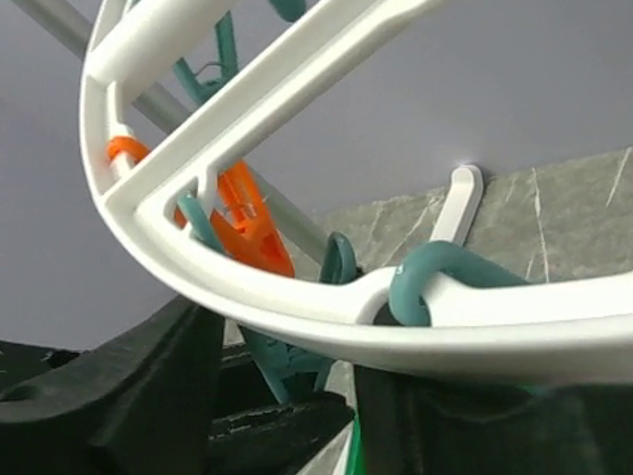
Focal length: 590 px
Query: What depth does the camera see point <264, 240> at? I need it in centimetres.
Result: About 19 centimetres
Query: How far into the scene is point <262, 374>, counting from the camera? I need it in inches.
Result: About 6 inches
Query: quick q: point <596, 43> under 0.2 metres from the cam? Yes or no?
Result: No
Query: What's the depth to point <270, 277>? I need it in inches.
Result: About 4 inches
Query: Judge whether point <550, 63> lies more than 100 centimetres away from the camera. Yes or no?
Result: No
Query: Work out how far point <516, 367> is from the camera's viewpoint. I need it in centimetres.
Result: About 8 centimetres
